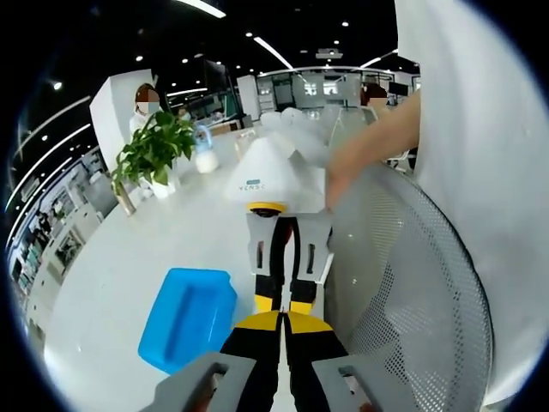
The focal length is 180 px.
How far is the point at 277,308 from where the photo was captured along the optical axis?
17.2cm

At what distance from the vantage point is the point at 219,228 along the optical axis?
41.0cm

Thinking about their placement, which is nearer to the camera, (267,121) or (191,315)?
(267,121)

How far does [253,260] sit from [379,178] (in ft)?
0.69

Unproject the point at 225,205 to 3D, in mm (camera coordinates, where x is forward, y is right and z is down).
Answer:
(484, -167, -49)

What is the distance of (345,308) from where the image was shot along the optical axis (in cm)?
23.3

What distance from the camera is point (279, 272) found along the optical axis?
0.587 ft

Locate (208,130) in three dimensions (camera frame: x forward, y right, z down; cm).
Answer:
(59.1, -30.0, -36.2)

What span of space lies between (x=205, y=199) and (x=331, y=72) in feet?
18.49

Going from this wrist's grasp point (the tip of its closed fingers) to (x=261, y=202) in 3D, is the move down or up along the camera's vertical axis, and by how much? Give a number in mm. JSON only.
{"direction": "up", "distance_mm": 71}

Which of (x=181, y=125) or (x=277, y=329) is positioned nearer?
(x=277, y=329)

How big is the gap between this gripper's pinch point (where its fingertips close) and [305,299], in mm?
48

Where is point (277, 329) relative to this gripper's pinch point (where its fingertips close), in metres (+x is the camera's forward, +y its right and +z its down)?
(-0.031, -0.008, -0.003)

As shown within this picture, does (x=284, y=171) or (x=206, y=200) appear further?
(x=206, y=200)

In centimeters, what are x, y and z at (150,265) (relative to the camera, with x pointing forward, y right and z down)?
(34.4, -32.9, 10.4)

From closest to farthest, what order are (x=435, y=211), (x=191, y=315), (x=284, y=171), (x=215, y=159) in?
(x=284, y=171) → (x=435, y=211) → (x=191, y=315) → (x=215, y=159)

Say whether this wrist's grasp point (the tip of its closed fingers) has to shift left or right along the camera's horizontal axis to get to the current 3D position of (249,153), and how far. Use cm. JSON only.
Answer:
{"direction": "left", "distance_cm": 2.8}

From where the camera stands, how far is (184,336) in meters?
0.21

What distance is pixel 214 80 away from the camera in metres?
1.20

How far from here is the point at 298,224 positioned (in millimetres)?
164

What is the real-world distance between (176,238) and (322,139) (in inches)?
17.26

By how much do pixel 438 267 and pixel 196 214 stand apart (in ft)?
1.77

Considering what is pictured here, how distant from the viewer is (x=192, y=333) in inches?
8.57

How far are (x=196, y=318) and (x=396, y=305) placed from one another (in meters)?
0.29

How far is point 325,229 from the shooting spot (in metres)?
0.16

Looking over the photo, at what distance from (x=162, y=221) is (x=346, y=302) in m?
0.56

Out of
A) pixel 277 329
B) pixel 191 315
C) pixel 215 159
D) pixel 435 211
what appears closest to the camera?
pixel 277 329
